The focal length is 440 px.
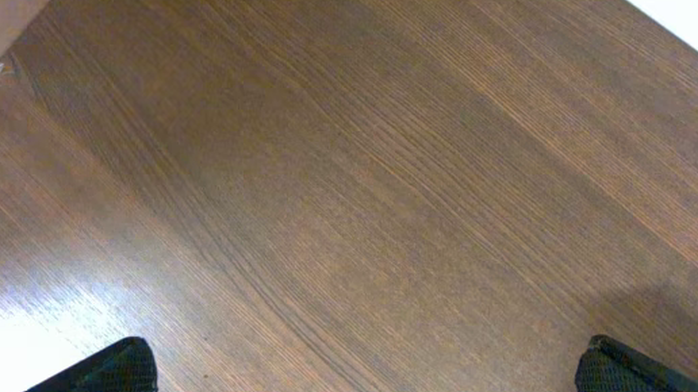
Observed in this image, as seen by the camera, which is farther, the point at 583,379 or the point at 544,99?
the point at 544,99

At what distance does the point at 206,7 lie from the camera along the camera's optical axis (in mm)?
437

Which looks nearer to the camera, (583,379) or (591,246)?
(583,379)

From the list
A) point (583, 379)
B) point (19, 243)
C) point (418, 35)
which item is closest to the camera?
point (583, 379)

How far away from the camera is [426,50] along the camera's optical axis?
399 mm

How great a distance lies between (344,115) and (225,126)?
0.113 meters

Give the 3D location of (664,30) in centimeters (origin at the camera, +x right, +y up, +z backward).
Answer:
(27.9, 14.6, -36.9)

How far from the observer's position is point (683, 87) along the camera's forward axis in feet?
1.185

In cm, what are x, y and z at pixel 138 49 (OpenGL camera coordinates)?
(-20.4, 14.3, -44.2)

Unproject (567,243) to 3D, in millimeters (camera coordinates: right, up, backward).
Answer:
(186, -41, -362)

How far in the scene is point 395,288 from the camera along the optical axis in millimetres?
379

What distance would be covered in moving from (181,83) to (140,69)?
0.046 metres

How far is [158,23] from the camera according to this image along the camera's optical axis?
0.442 m

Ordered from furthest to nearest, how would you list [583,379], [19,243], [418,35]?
[19,243], [418,35], [583,379]

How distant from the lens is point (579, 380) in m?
0.092

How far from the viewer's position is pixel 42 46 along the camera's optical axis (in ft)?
1.503

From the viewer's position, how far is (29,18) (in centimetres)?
46.0

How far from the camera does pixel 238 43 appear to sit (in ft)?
1.402

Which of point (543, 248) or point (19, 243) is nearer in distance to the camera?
point (543, 248)

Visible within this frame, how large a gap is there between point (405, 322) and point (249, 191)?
0.182 m

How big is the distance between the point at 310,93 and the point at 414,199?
0.450 ft

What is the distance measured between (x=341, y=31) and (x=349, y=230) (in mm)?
186
